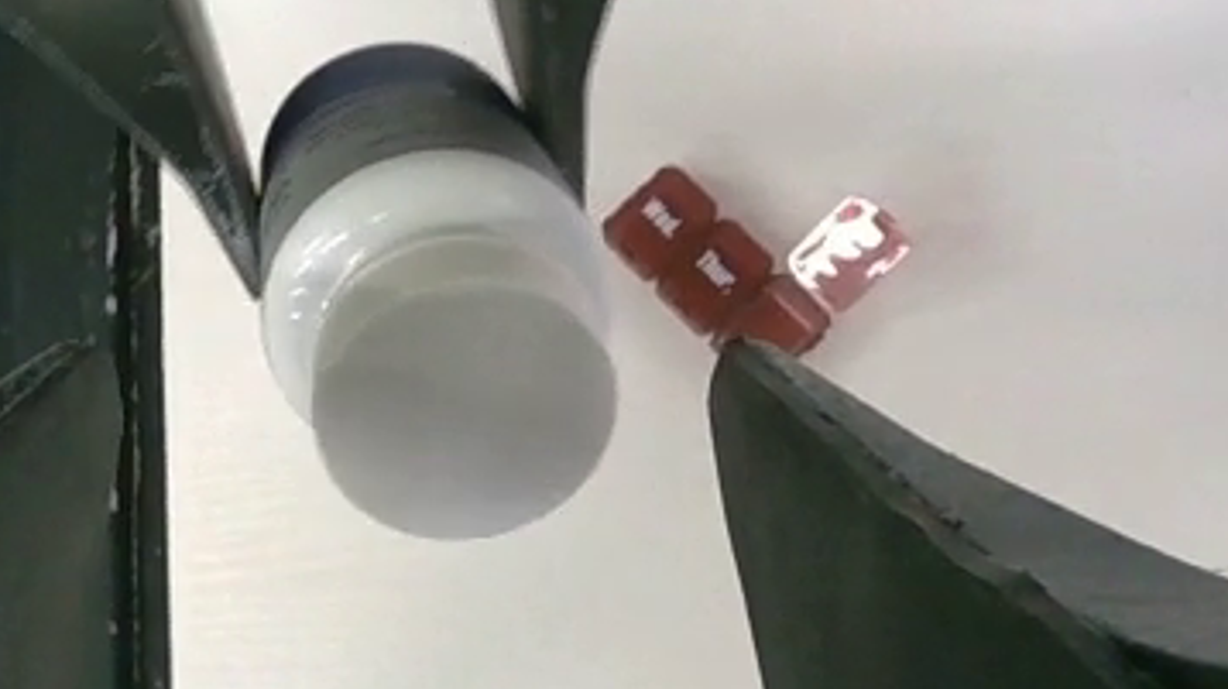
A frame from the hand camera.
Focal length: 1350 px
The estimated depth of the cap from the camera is 169 mm.
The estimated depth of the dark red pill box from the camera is 499 mm.
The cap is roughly 38 mm across.
